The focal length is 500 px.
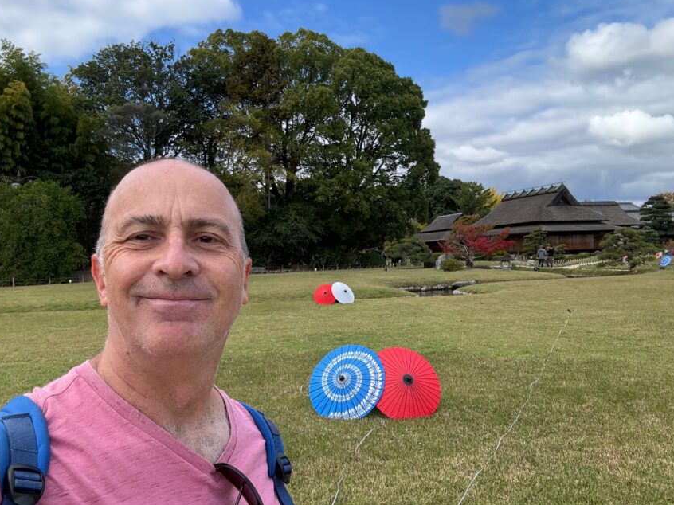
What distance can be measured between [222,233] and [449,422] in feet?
15.4

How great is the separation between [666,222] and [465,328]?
43.6 m

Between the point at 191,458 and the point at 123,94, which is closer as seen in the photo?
the point at 191,458

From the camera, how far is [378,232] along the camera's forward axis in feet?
117

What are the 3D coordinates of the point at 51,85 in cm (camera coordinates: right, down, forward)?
(-1736, -1013, 3021)

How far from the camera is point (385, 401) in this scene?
213 inches

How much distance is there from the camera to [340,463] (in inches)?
166

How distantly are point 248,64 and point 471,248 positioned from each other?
19.2 metres

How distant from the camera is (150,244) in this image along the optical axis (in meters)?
1.06

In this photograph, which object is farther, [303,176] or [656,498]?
[303,176]

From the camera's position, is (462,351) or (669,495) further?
(462,351)

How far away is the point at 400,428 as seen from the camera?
199 inches

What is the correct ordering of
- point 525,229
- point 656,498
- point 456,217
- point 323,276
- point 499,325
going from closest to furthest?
1. point 656,498
2. point 499,325
3. point 323,276
4. point 525,229
5. point 456,217

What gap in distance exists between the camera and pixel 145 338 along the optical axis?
39.3 inches

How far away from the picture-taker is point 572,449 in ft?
14.7

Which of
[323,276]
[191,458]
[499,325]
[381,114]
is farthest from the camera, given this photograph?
[381,114]

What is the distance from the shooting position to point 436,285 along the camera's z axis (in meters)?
23.5

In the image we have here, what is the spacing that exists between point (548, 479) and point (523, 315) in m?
9.34

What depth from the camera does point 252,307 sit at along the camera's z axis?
1536cm

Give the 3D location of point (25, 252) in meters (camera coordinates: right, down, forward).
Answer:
(-16.17, -0.02, 25.46)

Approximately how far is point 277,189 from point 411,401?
3080 centimetres

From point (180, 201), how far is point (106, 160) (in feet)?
115

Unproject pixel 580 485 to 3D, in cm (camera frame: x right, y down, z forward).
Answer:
(185, 177, 379)
